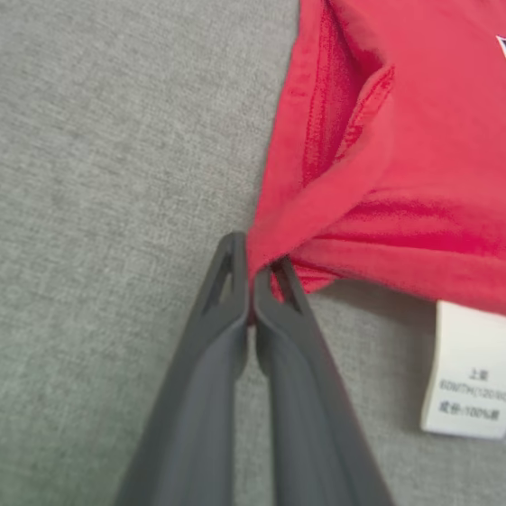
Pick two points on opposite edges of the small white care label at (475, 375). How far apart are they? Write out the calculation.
Actual span: about 3.2 cm
Edges: (467, 436), (484, 312)
Apparent span = sqrt((484 - 467)^2 + (436 - 312)^2) = 125 px
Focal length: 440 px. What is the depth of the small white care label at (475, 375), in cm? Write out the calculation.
Distance = focal length * actual span / apparent span = 440 * 3.2 / 125 = 11.3 cm
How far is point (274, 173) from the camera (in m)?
0.135
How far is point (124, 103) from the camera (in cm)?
13.1
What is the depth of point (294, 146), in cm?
14.5
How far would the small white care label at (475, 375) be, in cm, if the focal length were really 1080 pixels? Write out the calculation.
Distance = focal length * actual span / apparent span = 1080 * 3.2 / 125 = 27.6 cm
